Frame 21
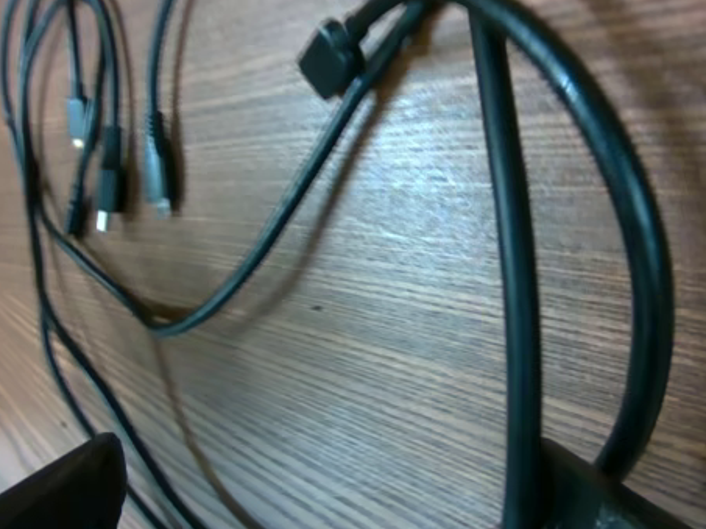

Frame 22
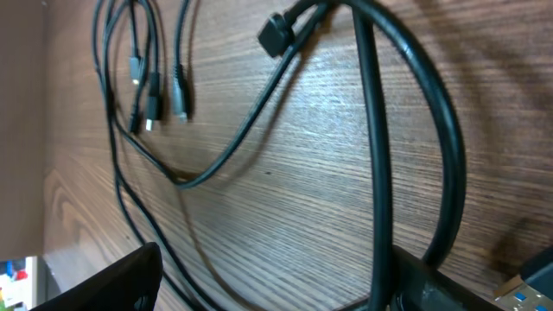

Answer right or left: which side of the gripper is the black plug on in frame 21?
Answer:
left
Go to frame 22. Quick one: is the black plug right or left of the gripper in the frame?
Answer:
left
